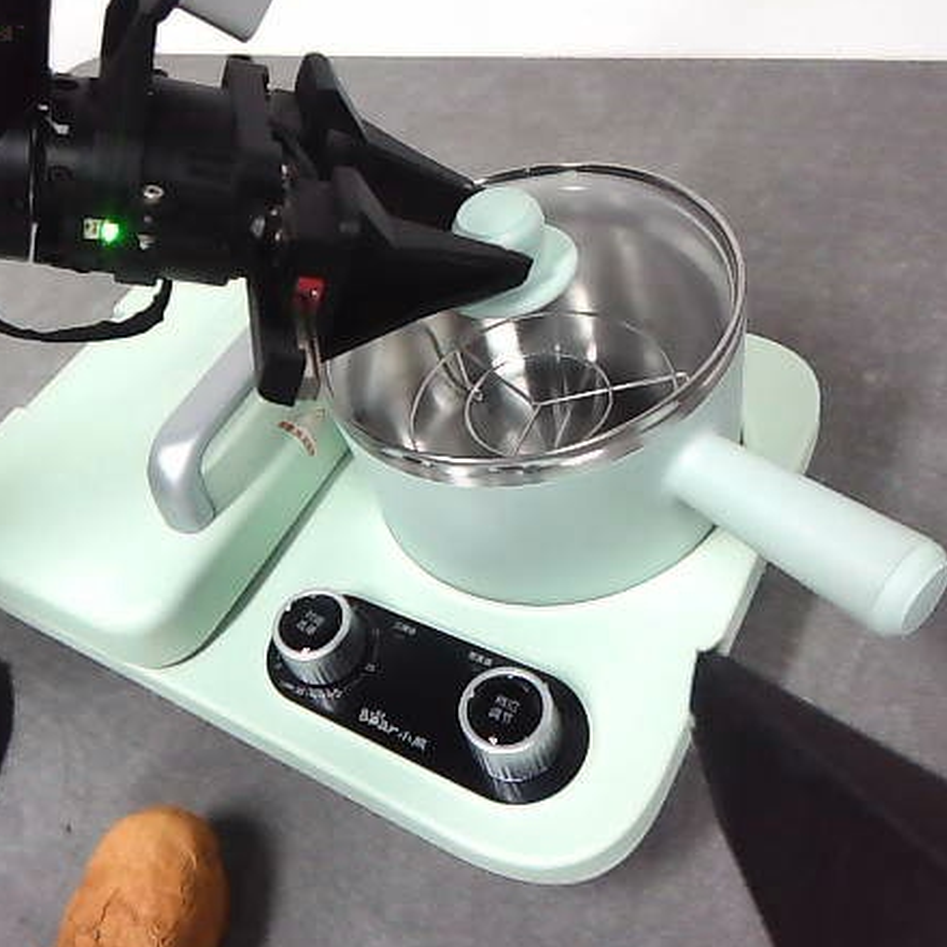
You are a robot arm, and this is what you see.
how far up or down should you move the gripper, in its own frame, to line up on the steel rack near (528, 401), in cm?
The up/down offset of the steel rack near (528, 401) from the tool axis, in gripper coordinates, is 5.3 centimeters down.

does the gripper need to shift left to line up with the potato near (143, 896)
yes

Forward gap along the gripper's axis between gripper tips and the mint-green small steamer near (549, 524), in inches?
8.0 inches from the fingertips.

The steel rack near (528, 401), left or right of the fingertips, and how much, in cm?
From here, 7.3 centimeters to the right.

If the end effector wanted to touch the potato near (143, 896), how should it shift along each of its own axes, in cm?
The fingertips will meet the potato near (143, 896) after a gripper-frame move of 7.7 centimeters to the left, 21.0 centimeters down and 17.2 centimeters forward.

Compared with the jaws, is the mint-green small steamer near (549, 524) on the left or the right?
It's right for the mint-green small steamer near (549, 524).

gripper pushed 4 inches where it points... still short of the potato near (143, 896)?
yes

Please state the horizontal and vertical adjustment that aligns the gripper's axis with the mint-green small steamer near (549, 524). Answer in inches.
Move 2.7 inches to the right and 2.9 inches down.

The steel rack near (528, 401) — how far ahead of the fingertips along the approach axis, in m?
Roughly 0.277 meters.

